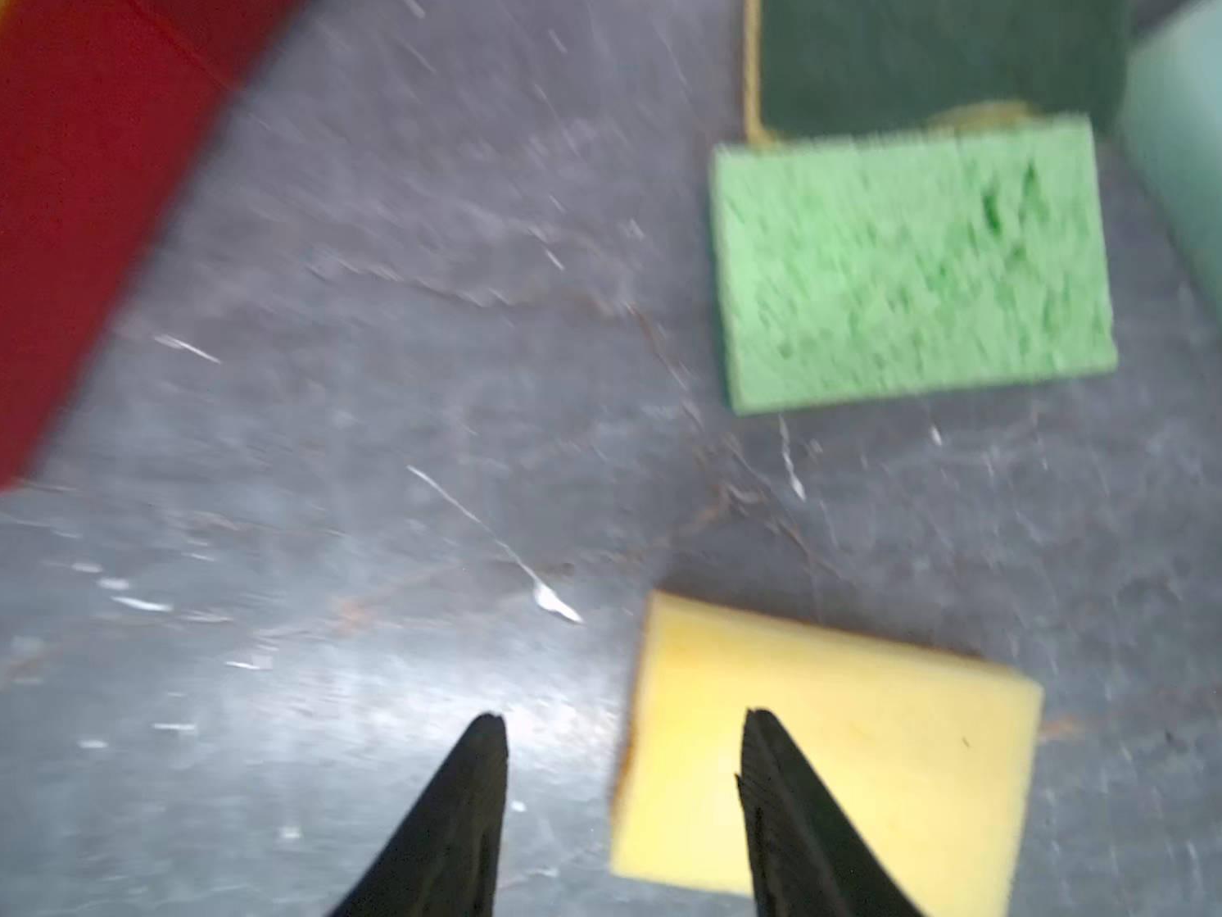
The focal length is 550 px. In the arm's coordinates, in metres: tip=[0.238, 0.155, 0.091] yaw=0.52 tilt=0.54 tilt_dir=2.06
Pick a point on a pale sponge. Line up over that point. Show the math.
Pale sponge: at (910, 724)
Going straight down, the gripper lands at: (622, 614)
Gap right in the picture ≈ 0.081 m
Gap up in the picture ≈ -0.023 m
Picture right, in the arm's axes = (cos(yaw), sin(yaw)) = (cos(0.52), sin(0.52)) = (0.868, 0.497)
Picture up, in the arm's axes = (-sin(yaw), cos(yaw)) = (-0.497, 0.868)
Move = gap right · picture right + gap up · picture up = 0.081 · (0.868, 0.497) + (-0.023) · (-0.497, 0.868) = (0.082, 0.020) m
New position = tip + move = (0.238, 0.155) + (0.082, 0.020) = (0.320, 0.175) m
Distance to move = √(0.082² + 0.020²) = 0.084 m
Lined up already (within 0.02 m)? 0.084 ≥ 0.02, so no
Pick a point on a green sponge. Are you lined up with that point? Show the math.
Green sponge: at (910, 256)
Going straight down, the gripper lands at: (622, 614)
Gap right in the picture ≈ 0.083 m
Gap up in the picture ≈ 0.102 m
Picture right, in the arm's axes = (cos(yaw), sin(yaw)) = (cos(0.52), sin(0.52)) = (0.868, 0.497)
Picture up, in the arm's axes = (-sin(yaw), cos(yaw)) = (-0.497, 0.868)
Move = gap right · picture right + gap up · picture up = 0.083 · (0.868, 0.497) + 0.102 · (-0.497, 0.868) = (0.021, 0.130) m
New position = tip + move = (0.238, 0.155) + (0.021, 0.130) = (0.259, 0.285) m
Distance to move = √(0.021² + 0.130²) = 0.132 m
Lined up (within 0.02 m)? 0.132 ≥ 0.02, so no
